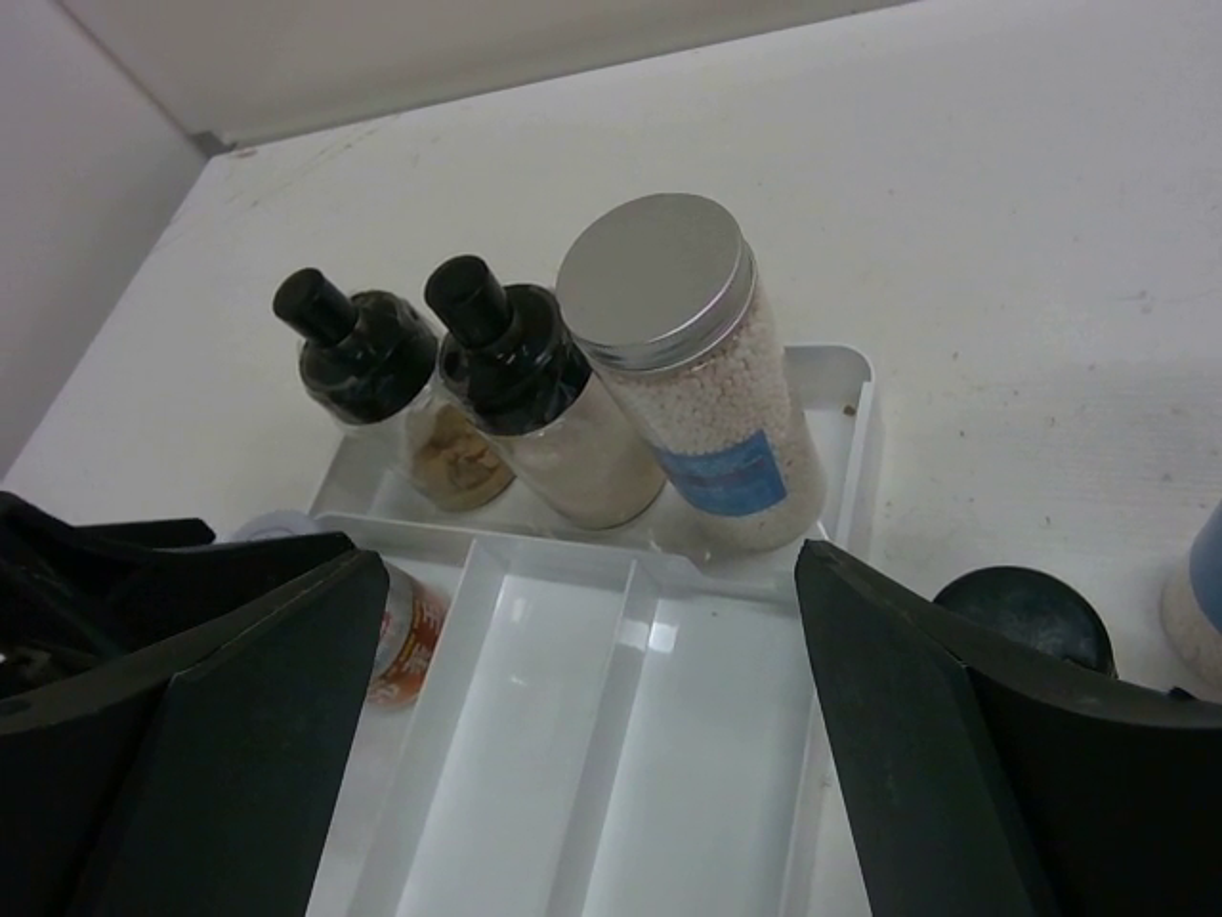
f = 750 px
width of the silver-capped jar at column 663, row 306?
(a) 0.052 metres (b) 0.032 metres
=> (a)
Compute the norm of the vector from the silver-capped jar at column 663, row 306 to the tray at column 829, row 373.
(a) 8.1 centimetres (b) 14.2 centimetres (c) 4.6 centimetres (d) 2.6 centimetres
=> (b)
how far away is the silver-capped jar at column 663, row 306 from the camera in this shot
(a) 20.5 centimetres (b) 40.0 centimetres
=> (a)
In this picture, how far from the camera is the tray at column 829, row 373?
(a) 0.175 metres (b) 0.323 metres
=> (b)
